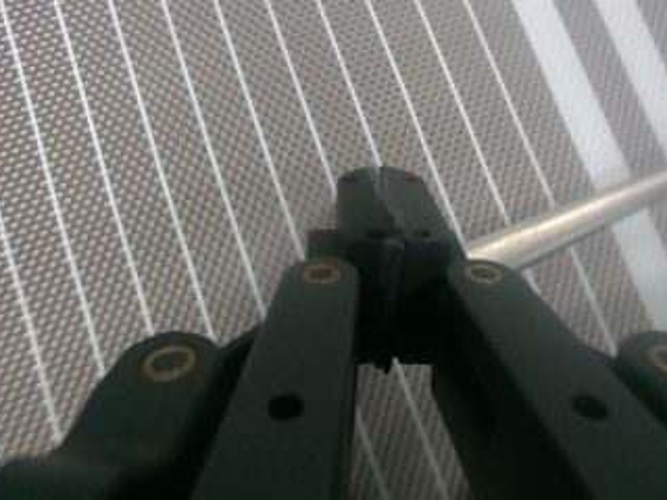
Is the gap between the camera and the point at (x=611, y=196) smaller than 300 millimetres? Answer in JSON.
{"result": true}

In this picture, how far from the camera is the spot at (x=297, y=88)? I need it in mm. Answer in JSON.
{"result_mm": 111}

i need the depth for the spot at (x=397, y=448)
I need it in mm. Answer in JSON.
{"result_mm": 102}

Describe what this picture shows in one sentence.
A black gripper with its jaws together is seen over a woven grey-brown surface with white stripes, with a shiny metal rod running off to the right.

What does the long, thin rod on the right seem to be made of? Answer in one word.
Metal

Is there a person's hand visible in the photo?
No, there isn't.

Give me the depth of the spot at (x=40, y=223). I need it in mm. Answer in JSON.
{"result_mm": 104}

